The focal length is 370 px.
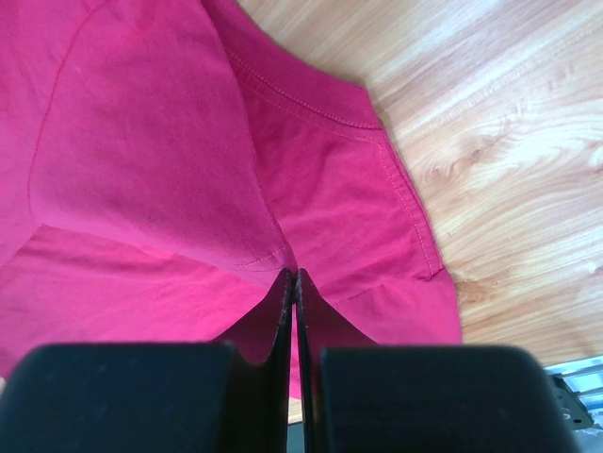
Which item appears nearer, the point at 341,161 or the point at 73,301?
the point at 341,161

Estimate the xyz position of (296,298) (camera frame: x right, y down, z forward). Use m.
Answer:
(0.000, 0.022, 0.111)

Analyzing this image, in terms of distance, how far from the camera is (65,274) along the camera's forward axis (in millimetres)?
345

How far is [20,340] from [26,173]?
0.294 meters

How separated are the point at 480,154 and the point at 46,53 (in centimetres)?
25.7

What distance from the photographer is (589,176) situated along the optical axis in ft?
0.638

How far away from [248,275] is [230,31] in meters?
0.129

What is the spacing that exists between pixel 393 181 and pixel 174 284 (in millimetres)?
212

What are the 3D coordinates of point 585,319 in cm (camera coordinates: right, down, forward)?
(20.5, 6.7, 25.6)

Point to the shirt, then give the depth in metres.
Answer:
(142, 170), 0.214 metres

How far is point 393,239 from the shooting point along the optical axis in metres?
0.242

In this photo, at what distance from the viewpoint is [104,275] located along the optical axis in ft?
1.081

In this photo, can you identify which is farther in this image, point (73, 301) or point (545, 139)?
point (73, 301)

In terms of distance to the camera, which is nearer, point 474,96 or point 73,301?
point 474,96

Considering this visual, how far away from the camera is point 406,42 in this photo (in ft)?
0.569

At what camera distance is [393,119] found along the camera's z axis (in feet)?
0.646

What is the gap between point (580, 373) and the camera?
0.291 metres

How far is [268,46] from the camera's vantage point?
18.7cm
